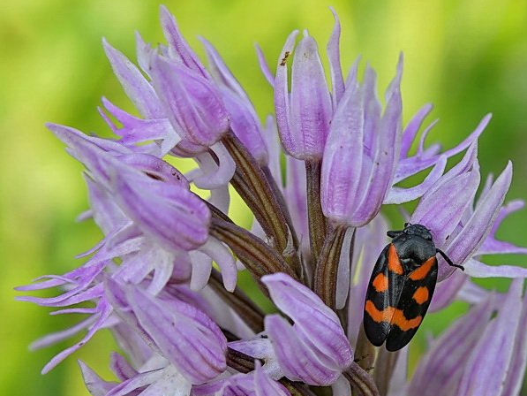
**Question:** So how far is the veined petal at column 491, row 360 from the brown flower stem at column 262, row 199, in inches? A rough figure will do. Just the number.
**Answer:** 1

